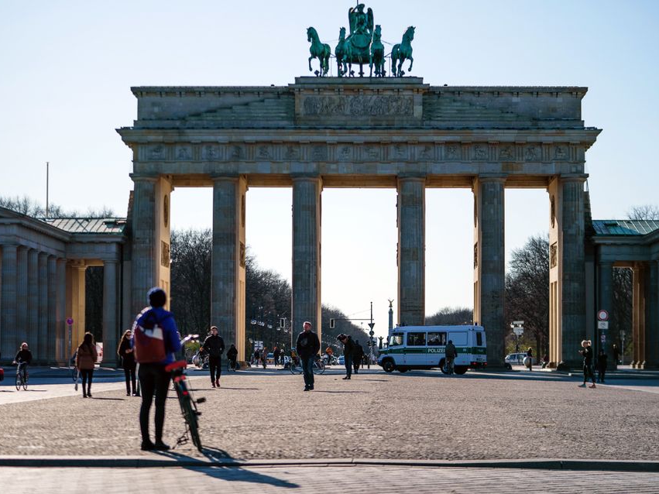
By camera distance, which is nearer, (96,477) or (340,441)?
(96,477)

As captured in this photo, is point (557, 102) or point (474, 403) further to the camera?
point (557, 102)

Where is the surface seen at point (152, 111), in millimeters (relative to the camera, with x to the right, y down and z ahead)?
(-11244, -8607, 75262)

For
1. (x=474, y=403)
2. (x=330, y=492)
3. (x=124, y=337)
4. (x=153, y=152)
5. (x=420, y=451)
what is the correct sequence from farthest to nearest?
1. (x=153, y=152)
2. (x=124, y=337)
3. (x=474, y=403)
4. (x=420, y=451)
5. (x=330, y=492)

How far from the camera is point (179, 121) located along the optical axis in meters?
74.5

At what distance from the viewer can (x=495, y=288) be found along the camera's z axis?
72776 mm

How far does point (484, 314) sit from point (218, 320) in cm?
1646

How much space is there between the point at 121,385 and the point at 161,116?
113 feet

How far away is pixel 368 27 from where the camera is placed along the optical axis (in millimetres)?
76343

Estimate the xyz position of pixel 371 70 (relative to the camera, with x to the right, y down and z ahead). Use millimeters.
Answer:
(2693, -11343, 75840)

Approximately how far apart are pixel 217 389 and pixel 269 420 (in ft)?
54.4

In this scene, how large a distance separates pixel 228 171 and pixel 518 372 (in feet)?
71.0

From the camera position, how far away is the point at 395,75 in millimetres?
75253

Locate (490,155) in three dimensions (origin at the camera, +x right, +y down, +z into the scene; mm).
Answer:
(10045, -5724, 73342)

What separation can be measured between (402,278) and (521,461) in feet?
195

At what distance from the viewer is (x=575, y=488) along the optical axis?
1214 centimetres

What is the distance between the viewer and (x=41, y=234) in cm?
7080

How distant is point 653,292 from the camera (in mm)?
74665

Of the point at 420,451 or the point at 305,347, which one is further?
the point at 305,347

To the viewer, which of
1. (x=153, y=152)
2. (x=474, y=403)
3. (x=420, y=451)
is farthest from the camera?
(x=153, y=152)

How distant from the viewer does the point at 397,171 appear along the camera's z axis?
242ft

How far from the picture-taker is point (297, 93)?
73981 mm

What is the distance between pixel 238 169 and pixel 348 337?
72.3 ft
